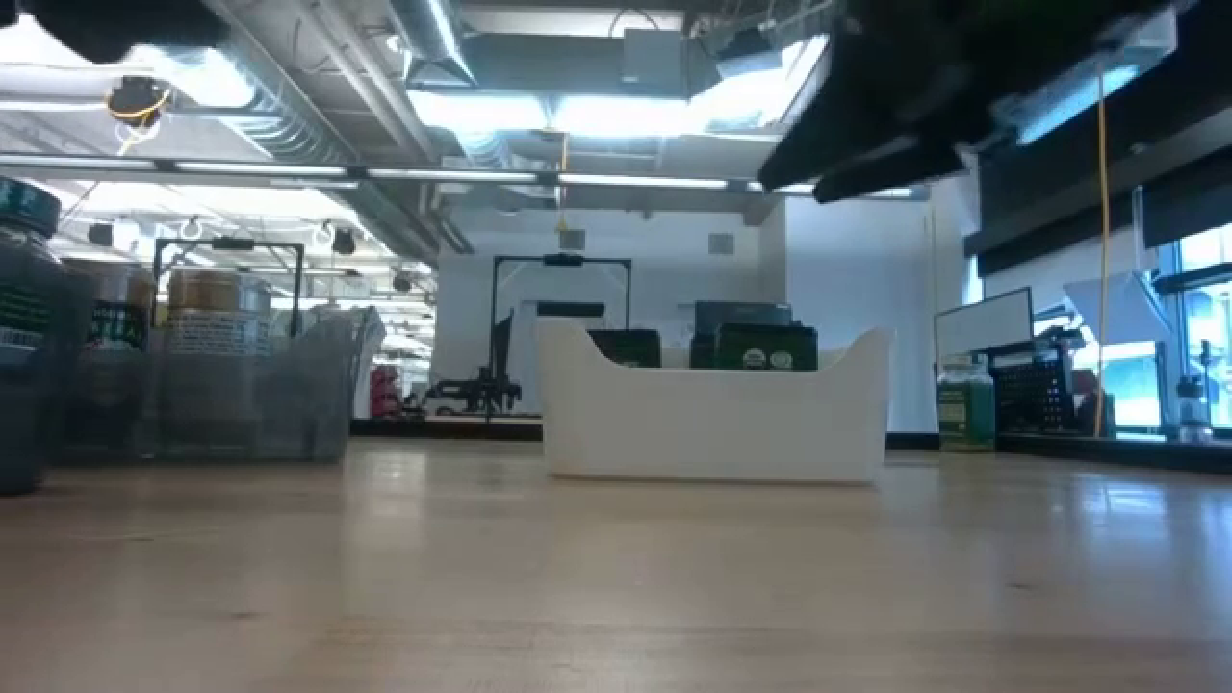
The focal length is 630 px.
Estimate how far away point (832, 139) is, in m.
0.276
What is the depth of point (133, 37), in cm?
27.3
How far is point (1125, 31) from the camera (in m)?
0.247
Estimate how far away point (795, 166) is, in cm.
29.2
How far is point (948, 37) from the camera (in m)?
0.206
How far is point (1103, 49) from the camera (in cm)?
25.5
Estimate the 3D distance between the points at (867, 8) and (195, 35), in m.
0.269
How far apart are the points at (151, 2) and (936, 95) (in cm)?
31.8
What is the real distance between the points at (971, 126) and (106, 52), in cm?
44.2
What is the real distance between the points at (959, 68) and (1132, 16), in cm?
9.0
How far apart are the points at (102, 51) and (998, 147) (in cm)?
45.0
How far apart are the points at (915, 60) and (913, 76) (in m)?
0.005
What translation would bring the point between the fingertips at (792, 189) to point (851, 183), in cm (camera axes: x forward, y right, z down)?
1.3, 3.7, -0.7
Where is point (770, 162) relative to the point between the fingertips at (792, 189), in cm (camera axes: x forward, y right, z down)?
-3.5, -2.0, -0.4
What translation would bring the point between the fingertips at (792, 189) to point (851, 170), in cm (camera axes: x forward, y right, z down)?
1.3, 3.7, -1.4
